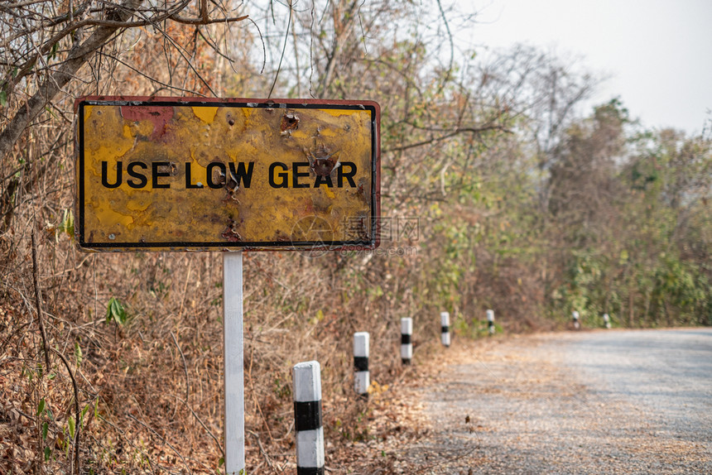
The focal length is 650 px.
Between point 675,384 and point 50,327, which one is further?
point 675,384

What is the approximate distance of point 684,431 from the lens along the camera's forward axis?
19.4 ft

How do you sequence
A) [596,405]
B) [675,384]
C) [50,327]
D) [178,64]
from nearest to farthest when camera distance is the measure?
[50,327], [178,64], [596,405], [675,384]

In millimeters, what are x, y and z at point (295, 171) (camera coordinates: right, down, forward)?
(-311, -342, 3395)

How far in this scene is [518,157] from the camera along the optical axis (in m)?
21.4

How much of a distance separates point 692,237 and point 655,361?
1809 centimetres

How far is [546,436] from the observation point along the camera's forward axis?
589cm

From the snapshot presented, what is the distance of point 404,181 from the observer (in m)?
10.5

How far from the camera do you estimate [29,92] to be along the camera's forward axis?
469 centimetres

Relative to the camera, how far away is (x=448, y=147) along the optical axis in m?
11.6

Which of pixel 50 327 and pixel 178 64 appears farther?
pixel 178 64

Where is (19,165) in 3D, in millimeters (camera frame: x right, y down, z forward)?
(-2381, -513, 4629)

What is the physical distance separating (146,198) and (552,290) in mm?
22395

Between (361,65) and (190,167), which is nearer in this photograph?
(190,167)

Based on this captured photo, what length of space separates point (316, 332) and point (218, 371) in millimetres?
2341

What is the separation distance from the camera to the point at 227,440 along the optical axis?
335 cm

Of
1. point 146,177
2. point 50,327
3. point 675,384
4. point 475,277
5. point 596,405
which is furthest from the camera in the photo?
point 475,277

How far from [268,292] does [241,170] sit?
381cm

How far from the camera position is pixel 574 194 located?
26.8 meters

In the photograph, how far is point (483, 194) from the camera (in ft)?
53.5

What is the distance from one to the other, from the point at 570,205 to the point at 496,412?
20964mm

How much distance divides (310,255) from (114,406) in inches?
135

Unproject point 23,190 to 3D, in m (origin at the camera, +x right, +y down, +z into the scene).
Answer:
(-2.32, -0.33, 4.56)
